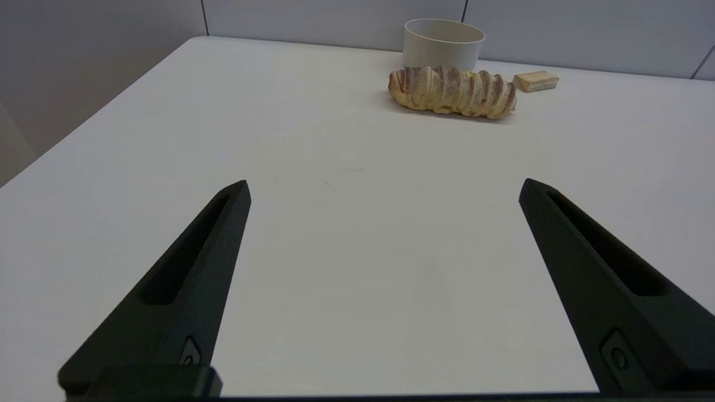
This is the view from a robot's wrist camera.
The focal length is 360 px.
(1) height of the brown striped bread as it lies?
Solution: 4.2 centimetres
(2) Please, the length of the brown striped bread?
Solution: 14.7 centimetres
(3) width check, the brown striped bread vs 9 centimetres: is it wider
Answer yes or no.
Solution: no
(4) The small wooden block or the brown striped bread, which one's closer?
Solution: the brown striped bread
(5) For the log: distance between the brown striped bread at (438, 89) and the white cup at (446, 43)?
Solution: 9.1 centimetres
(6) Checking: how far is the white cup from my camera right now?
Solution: 45.9 centimetres
